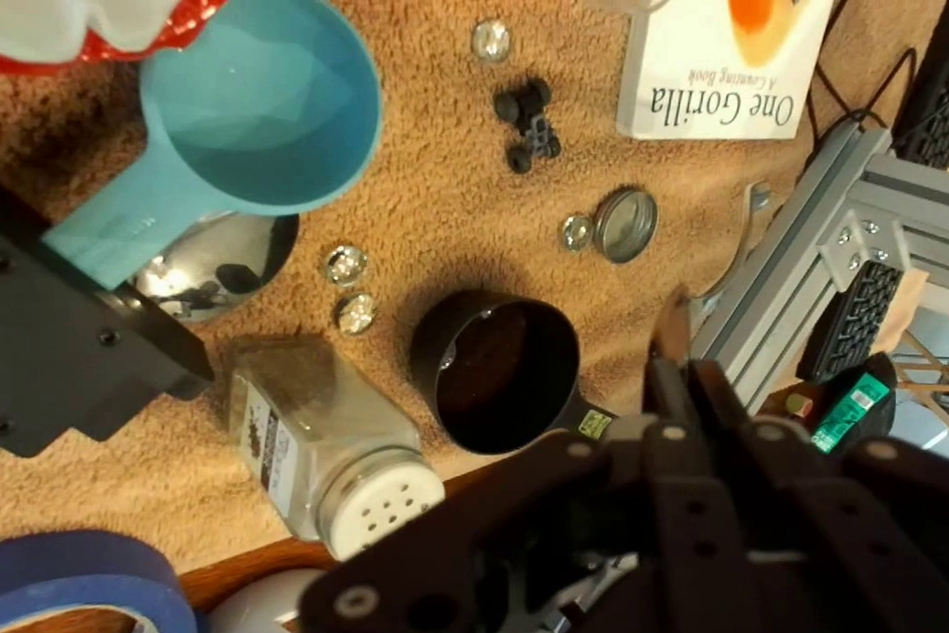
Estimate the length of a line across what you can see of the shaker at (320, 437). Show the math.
Real size ≈ 5.3 cm
Edges: (256, 477), (386, 397)
Apparent size = √((386 − 256)² + (477 − 397)²) = 153 px
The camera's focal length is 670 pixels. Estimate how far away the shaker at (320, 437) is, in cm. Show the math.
Depth = focal length × real size / apparent size = 670 × 5.3 / 153 = 23.2 cm
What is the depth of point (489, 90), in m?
0.30
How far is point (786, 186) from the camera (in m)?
0.49
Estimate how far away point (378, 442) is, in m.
0.22
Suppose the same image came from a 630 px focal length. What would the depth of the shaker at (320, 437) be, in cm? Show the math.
Depth = focal length × real size / apparent size = 630 × 5.3 / 153 = 21.8 cm
